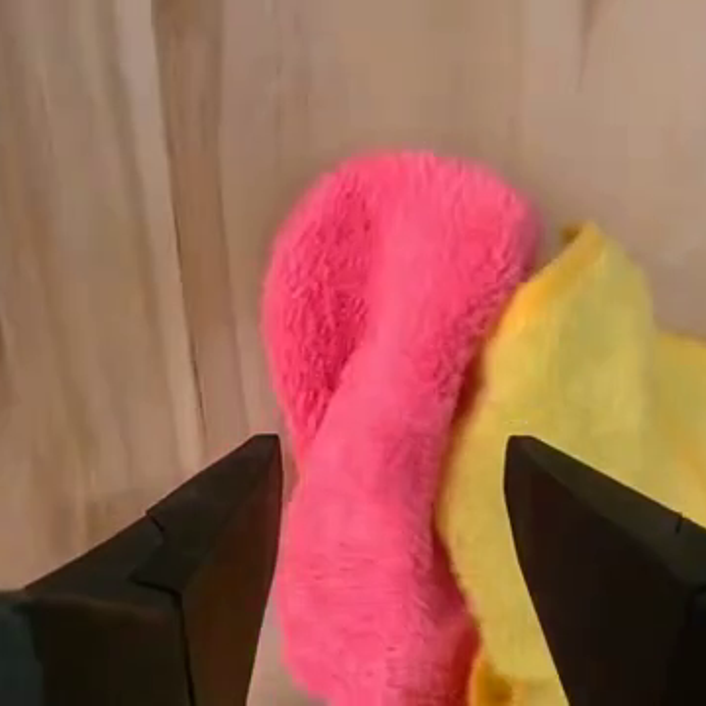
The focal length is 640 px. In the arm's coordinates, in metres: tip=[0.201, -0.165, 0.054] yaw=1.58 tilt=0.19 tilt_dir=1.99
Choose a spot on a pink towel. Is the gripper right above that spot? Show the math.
Pink towel: at (379, 395)
Going straight down, the gripper lands at: (364, 408)
Gap right in the picture ~ 0.003 m
Gap up in the picture ~ 0.002 m
Picture right, in the arm's axes = (cos(yaw), sin(yaw)) = (cos(1.58), sin(1.58)) = (-0.009, 1.000)
Picture up, in the arm's axes = (-sin(yaw), cos(yaw)) = (-1.000, -0.009)
Move = gap right * picture right + gap up * picture up = 0.003 * (-0.009, 1.000) + 0.002 * (-1.000, -0.009) = (-0.002, 0.003) m
New position = tip + move = (0.201, -0.165) + (-0.002, 0.003) = (0.199, -0.162) m
Length of the move = sqrt((-0.002)**2 + 0.003**2) = 0.004 m
Lined up (within 0.02 m)? 0.004 < 0.02, so yes
